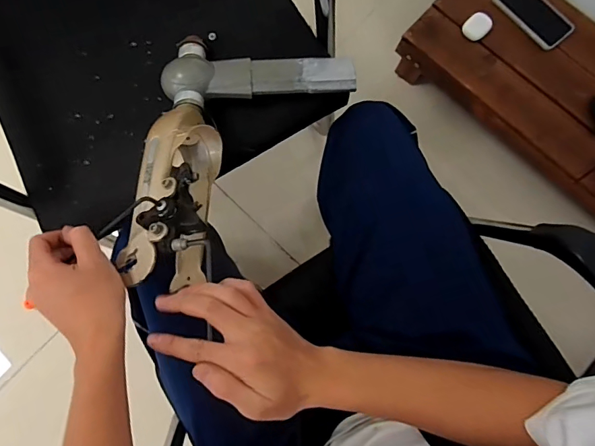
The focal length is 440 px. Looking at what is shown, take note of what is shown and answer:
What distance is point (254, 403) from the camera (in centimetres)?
37.4

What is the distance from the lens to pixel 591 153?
2.955 ft

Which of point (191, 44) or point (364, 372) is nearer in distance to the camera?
point (364, 372)

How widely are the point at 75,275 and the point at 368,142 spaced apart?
0.38 metres

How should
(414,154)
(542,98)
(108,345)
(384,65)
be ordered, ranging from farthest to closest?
1. (384,65)
2. (542,98)
3. (414,154)
4. (108,345)

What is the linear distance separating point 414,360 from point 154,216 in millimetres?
279

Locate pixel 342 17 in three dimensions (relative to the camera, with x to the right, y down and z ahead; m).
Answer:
(0.115, -0.535, 1.086)

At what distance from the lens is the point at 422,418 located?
410 mm

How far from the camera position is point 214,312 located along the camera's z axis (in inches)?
15.09

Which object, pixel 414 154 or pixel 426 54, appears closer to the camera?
pixel 414 154

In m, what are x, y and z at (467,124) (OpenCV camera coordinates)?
(0.394, -0.235, 1.026)

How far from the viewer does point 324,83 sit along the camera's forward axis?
57.4cm

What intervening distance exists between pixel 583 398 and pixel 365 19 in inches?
39.04

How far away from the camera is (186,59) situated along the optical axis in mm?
574

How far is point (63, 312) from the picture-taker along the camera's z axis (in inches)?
14.56

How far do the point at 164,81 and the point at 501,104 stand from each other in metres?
0.69

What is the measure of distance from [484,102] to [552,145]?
0.527 ft

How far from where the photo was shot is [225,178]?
1.25 metres

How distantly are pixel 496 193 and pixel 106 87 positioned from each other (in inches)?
34.15

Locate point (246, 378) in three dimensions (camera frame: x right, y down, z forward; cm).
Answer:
(-4.3, 12.6, 37.3)

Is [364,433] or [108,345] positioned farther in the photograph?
[364,433]

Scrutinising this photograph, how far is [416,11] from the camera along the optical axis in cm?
107.6

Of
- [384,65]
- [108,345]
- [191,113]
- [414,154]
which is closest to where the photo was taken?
[108,345]
